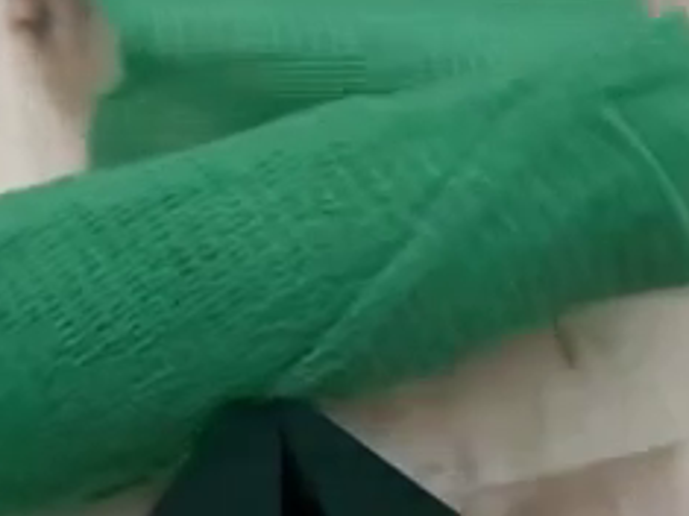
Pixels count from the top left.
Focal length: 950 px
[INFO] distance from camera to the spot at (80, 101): 0.15m
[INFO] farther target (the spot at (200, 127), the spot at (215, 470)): the spot at (200, 127)
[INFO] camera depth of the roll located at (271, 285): 0.11m
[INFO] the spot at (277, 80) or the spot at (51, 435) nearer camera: the spot at (51, 435)
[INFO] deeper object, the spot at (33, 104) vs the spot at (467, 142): the spot at (33, 104)
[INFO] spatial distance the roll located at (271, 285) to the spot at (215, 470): 0.04m
